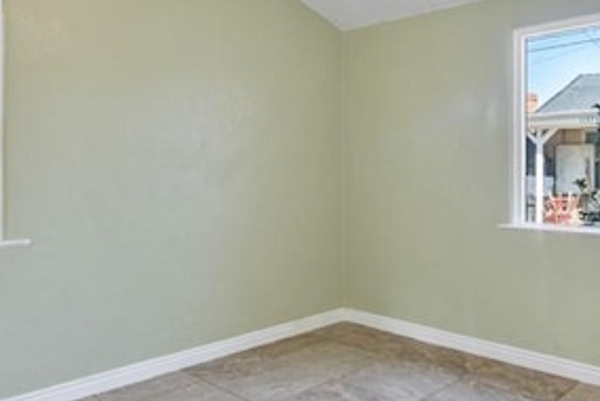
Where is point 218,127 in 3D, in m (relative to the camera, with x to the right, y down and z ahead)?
(-0.55, -0.53, 3.82)

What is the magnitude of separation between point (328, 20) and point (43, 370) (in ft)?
10.8

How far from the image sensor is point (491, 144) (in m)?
3.69

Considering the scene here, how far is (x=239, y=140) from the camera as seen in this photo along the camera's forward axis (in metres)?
3.96

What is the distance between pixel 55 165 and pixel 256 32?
5.68ft

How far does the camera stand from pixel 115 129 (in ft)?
11.0

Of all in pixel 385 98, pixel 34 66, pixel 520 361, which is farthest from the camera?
pixel 385 98

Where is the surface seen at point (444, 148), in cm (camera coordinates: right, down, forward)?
(112, -40, 397)

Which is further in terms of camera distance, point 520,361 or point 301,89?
point 301,89

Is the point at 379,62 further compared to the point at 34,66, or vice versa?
the point at 379,62

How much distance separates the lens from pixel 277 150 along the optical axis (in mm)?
4201

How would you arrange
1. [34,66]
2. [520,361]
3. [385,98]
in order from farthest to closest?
[385,98], [520,361], [34,66]

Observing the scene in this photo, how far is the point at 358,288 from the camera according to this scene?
15.3ft

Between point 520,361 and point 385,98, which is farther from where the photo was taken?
point 385,98

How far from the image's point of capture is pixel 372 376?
3.48 metres

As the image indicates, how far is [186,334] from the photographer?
371cm

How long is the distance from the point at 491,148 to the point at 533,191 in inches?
16.3

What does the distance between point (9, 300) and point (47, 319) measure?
0.76 ft

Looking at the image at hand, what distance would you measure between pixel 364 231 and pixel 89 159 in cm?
229

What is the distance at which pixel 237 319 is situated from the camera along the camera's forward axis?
13.1ft

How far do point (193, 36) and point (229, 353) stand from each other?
7.32ft

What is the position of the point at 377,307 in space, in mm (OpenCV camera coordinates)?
(678, 888, 4515)

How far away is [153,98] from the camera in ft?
11.4
